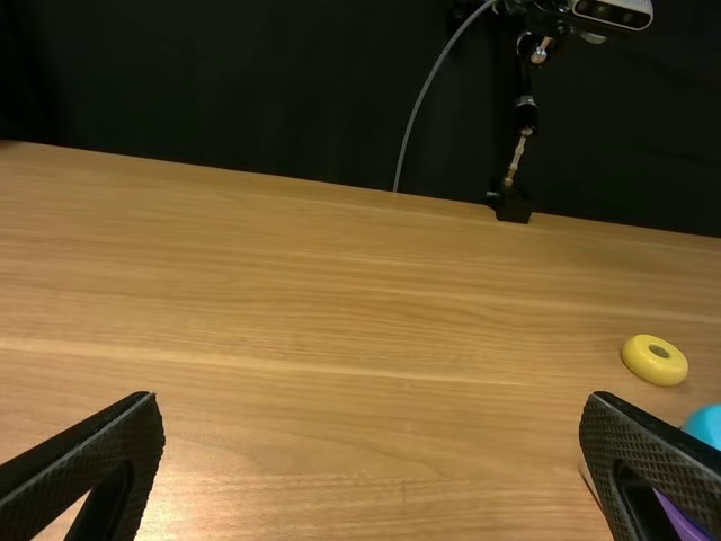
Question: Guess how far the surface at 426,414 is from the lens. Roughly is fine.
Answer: Approximately 12 in.

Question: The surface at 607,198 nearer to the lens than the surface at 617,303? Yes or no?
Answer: no

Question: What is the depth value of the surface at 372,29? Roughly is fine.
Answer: Looks like 23 in.

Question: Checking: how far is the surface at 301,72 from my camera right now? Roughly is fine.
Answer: 24 in.

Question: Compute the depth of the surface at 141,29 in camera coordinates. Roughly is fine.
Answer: Around 23 in.

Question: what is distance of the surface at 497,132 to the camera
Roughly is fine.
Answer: Looks like 26 in.

